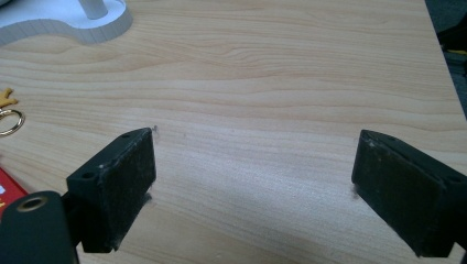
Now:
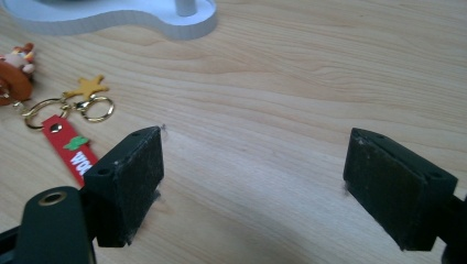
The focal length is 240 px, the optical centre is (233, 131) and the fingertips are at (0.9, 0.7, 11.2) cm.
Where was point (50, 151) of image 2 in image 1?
out of view
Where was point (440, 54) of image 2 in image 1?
[339, 23]
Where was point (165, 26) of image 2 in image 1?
[76, 31]
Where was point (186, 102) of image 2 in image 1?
[100, 102]
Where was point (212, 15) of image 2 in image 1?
[122, 14]
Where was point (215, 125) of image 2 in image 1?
[128, 119]
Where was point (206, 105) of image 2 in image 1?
[120, 101]
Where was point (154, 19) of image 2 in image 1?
[64, 25]
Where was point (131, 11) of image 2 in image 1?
[38, 20]
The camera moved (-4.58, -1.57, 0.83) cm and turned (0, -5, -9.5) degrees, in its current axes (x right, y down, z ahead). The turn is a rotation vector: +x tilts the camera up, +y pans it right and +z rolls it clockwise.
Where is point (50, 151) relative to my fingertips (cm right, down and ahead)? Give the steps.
Same point in image 1: out of view, so can't triangulate
Estimated depth ≈ 16.4 cm
Right of the camera = (x - centre x) · depth / focal length = (50 - 233) · 16.4 / 240 = -12.5 cm
Down from the camera = (y - centre y) · depth / focal length = (151 - 131) · 16.4 / 240 = 1.4 cm
From the fingertips = (right, down, depth) - fingertips = (-12.5, 1.4, 16.4) - (0.9, 0.7, 11.2) = (-13.4, 0.7, 5.2) cm
Would the fingertips close on that exact spot? no
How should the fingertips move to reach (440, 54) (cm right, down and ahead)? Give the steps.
Same point in image 1: (339, 23)
Lens distortion: small
With the camera's turn undone = (339, 23) rotated by (0, 5, 9.5) degrees = (383, 40)
Shift in x = 383 - 440 = -57 px
Pixels from centre = 383 - 233 = 150 px
Depth = (focal length · move right - pixels from centre · move ahead) / shift = (240 · (-4.58) - 150 · 0.83) / (-57) = (-1099.2 - 124.5) / (-57) = -1223.7 / (-57) = 21.5 cm
Right of the camera ≈ 18.7 cm
Down from the camera ≈ -7.0 cm
From the fingertips = (right, down, depth) - fingertips = (18.7, -7.0, 21.5) - (0.9, 0.7, 11.2) = (17.8, -7.7, 10.3) cm
Would the fingertips close on that exact spot? no
